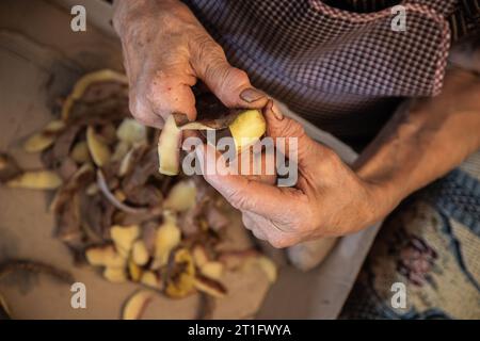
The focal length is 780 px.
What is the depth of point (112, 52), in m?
0.834
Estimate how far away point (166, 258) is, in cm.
78.6
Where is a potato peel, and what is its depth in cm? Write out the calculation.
Location: (86, 83)
Edge pixels: (62, 106), (115, 71)
Size in the image = sqrt((115 - 62)^2 + (106 - 71)^2) = 64 px
Physical size ≈ 6.5 cm
Depth = focal length * physical size / size in the image = 780 * 6.5 / 64 = 79.2 cm
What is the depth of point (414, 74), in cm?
68.4
